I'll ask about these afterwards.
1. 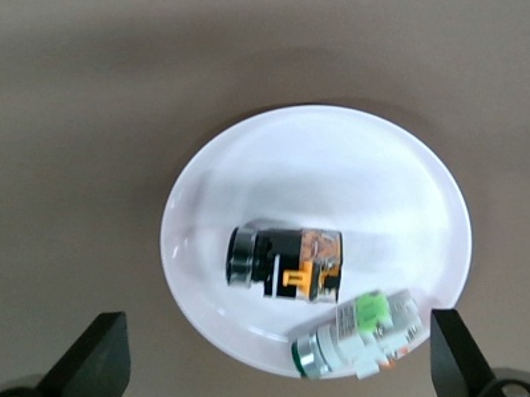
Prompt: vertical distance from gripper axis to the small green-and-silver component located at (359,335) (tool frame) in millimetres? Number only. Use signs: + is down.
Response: 78

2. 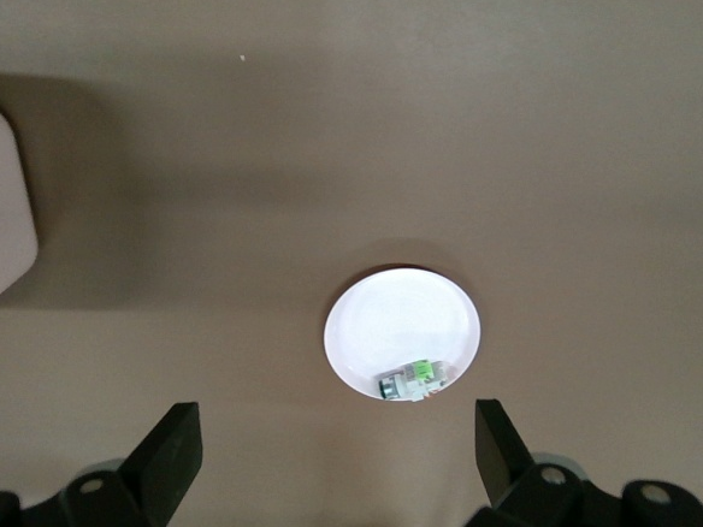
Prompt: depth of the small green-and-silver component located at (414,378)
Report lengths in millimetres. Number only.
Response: 560

